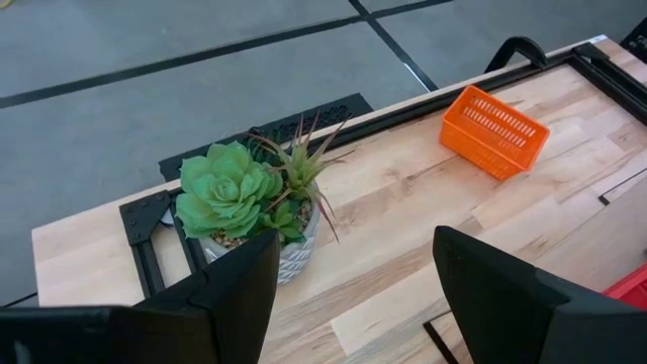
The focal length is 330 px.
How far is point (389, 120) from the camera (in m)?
0.563
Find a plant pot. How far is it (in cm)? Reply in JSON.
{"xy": [297, 251], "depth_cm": 33.5}
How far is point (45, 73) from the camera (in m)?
1.644
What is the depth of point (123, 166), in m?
1.426
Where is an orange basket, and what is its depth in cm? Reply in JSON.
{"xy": [488, 131], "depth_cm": 57.1}
